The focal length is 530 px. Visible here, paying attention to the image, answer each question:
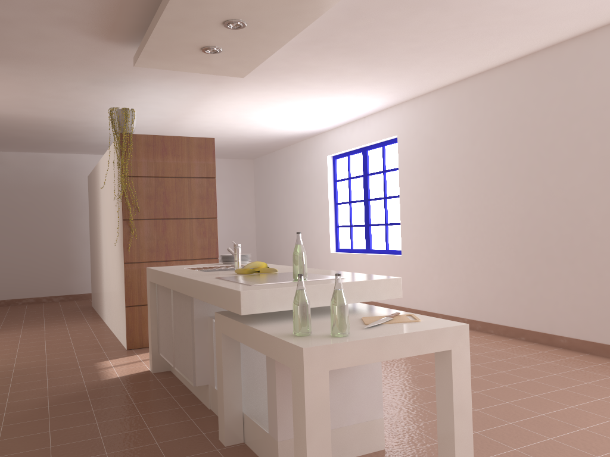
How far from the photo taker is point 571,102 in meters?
4.22

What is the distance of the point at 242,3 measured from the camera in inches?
120

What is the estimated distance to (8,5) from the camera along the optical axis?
327 centimetres

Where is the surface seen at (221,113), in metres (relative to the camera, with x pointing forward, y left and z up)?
(6.41, 1.02, 1.39)

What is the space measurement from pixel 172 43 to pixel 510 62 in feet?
9.82

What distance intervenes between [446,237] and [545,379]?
227 cm

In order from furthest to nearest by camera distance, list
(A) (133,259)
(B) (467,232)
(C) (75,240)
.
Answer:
(C) (75,240) > (B) (467,232) > (A) (133,259)

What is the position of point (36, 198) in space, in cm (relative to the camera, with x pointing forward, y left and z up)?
(876, 445, 50)

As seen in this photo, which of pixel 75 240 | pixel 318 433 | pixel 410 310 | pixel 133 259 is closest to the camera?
pixel 318 433

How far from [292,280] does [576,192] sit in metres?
2.84

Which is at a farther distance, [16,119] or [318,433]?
[16,119]

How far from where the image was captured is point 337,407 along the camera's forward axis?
2369mm

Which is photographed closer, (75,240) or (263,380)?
(263,380)

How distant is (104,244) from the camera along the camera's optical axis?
6.29 meters

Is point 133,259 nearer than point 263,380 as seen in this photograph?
No

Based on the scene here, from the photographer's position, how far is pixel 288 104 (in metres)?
6.05

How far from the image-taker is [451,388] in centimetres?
206

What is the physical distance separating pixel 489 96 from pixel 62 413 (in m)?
4.36

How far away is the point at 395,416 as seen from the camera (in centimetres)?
290

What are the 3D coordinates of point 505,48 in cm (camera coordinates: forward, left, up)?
(438, -166, 150)

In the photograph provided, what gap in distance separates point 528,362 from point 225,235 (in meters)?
7.09

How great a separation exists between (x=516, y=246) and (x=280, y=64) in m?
2.65

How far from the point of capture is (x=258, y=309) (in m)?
2.21
